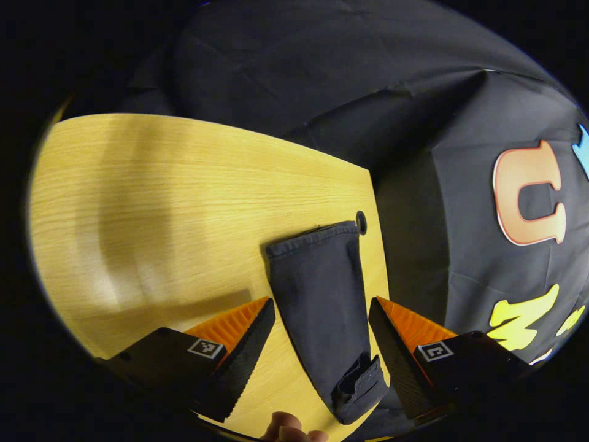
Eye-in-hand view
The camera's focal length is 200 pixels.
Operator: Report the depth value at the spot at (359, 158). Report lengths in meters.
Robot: 0.531
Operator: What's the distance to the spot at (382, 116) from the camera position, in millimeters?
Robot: 433
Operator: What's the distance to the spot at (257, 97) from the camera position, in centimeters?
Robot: 45.2
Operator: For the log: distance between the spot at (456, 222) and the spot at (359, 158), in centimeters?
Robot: 34.6
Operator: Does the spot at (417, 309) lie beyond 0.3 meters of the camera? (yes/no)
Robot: yes
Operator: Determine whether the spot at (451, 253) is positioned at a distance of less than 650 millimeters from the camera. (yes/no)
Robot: yes
